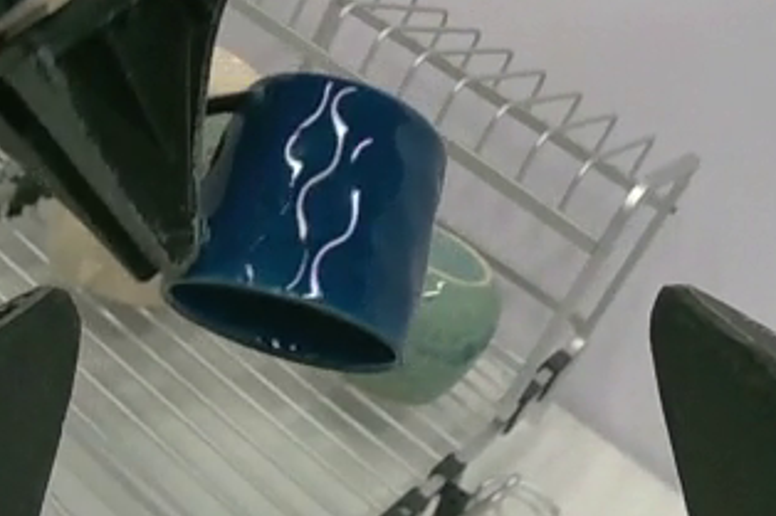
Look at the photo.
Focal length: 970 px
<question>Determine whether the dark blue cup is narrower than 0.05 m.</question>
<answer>No</answer>
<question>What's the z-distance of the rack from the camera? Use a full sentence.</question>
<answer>By my estimate, the rack is 0.526 m from the camera.</answer>
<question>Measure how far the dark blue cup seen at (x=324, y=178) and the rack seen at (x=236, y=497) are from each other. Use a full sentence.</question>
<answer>The direct distance between the dark blue cup seen at (x=324, y=178) and the rack seen at (x=236, y=497) works out to 0.282 m.</answer>
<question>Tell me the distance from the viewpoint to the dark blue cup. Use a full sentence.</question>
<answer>In camera coordinates, the dark blue cup has a depth of 0.313 m.</answer>
